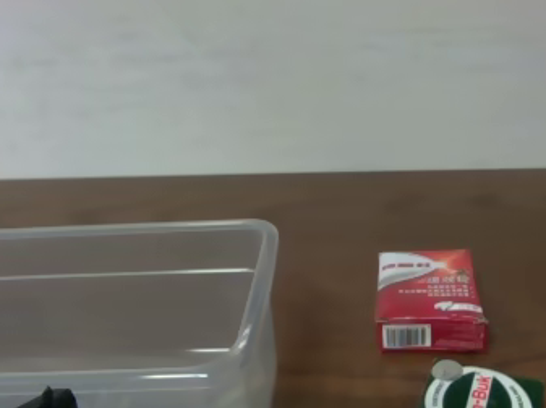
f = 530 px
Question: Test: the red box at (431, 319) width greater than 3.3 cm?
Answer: Yes

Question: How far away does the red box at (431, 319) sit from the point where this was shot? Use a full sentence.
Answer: Looking through the camera, the red box at (431, 319) is about 33.0 cm away.

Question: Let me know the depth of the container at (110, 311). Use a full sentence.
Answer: Seen from the camera, the container at (110, 311) lies at a depth of 35.3 cm.

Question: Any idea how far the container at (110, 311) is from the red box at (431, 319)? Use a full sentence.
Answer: The estimated distance from the red box at (431, 319) to the container at (110, 311) is 21.3 cm.

